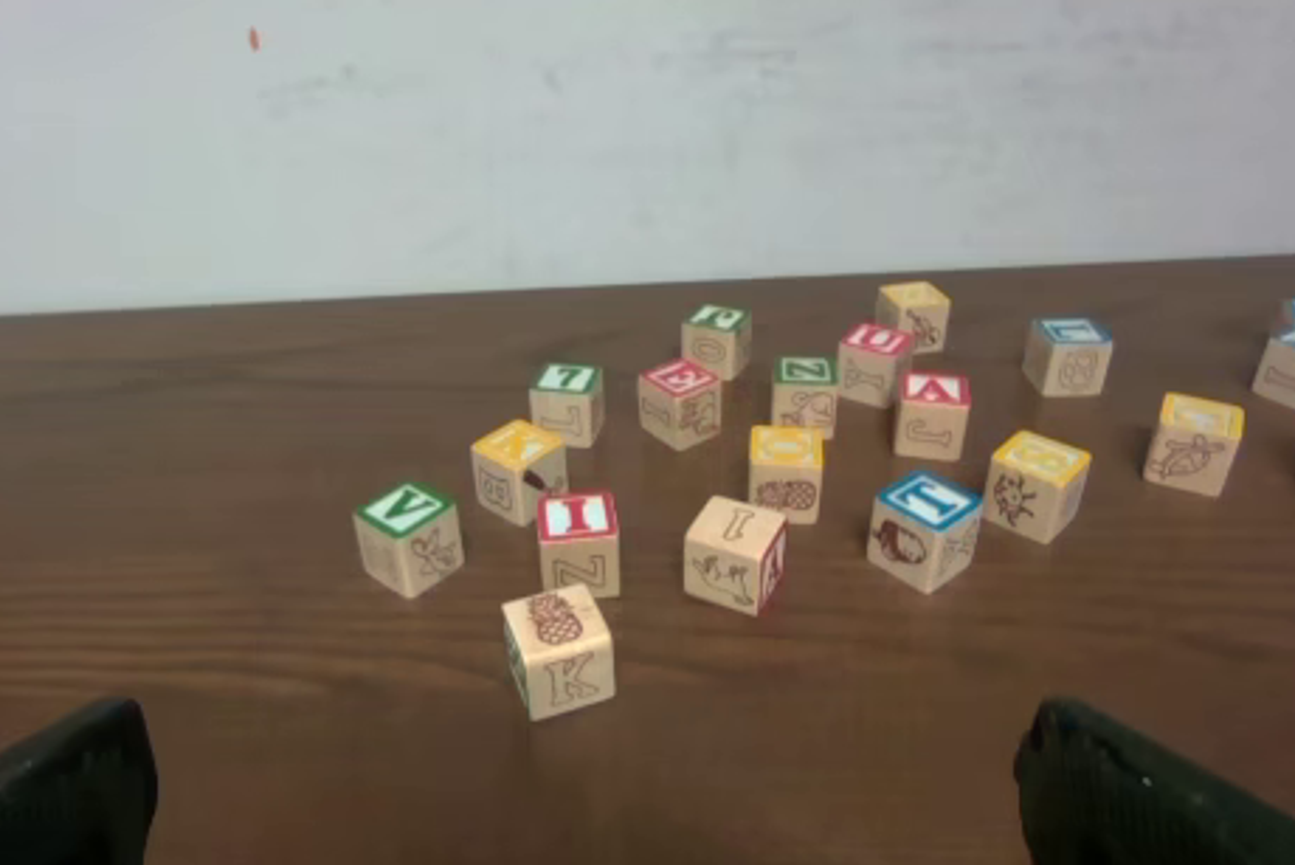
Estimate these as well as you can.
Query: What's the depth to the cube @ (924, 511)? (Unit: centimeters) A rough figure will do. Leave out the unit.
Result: 34
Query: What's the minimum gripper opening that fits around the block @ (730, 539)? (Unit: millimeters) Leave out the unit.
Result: 39
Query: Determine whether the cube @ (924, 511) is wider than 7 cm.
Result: No.
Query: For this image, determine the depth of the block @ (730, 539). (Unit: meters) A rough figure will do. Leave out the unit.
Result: 0.34
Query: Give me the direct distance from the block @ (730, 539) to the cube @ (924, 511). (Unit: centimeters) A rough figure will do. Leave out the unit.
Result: 7
